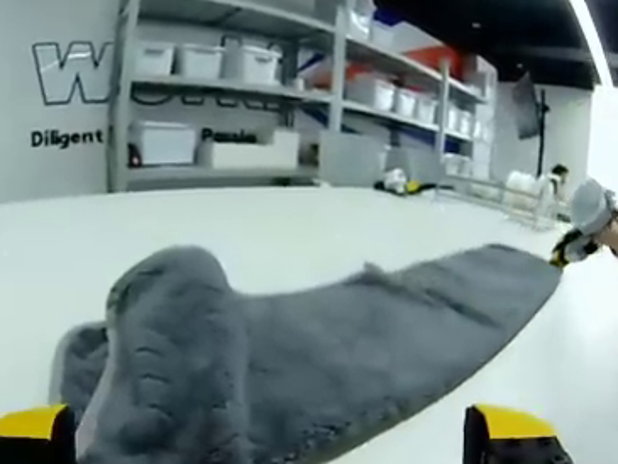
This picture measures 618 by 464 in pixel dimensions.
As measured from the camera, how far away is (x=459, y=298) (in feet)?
1.202

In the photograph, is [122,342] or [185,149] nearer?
[122,342]

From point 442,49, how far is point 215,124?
139.31 inches

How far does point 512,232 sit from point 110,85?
248.4 cm

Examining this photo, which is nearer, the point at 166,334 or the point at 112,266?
the point at 166,334

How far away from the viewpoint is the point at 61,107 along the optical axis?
6.262ft

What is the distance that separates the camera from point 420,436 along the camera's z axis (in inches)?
6.94

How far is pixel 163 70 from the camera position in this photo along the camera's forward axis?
1.915 meters

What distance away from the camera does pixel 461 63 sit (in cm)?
462.4

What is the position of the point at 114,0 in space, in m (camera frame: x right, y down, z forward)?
(-1.325, -1.706, 1.914)

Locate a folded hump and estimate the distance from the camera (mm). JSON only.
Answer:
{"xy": [166, 341], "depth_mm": 184}

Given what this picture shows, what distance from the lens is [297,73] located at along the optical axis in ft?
9.769

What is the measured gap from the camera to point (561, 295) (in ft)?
1.389

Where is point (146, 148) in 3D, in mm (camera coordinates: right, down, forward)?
(-992, -534, 2028)

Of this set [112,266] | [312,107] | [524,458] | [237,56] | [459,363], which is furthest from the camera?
[312,107]

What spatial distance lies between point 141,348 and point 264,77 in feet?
7.574

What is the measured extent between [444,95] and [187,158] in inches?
103.98

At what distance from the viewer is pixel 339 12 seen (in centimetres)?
233.9

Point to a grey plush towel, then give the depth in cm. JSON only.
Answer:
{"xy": [293, 341], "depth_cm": 25.6}
